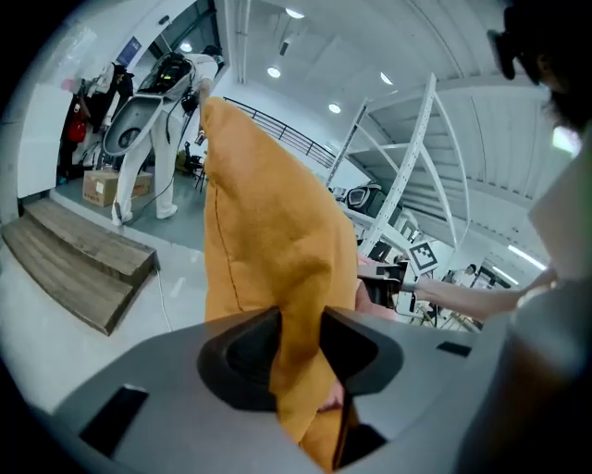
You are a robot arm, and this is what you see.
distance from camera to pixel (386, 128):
85 cm.
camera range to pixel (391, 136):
91 cm.
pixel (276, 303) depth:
9 cm.
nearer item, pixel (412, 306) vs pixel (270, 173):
Pixel (270, 173).
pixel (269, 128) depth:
463 cm.
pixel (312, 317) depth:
9 cm.
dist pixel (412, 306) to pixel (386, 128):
133 cm.
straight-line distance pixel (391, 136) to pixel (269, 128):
545 cm.
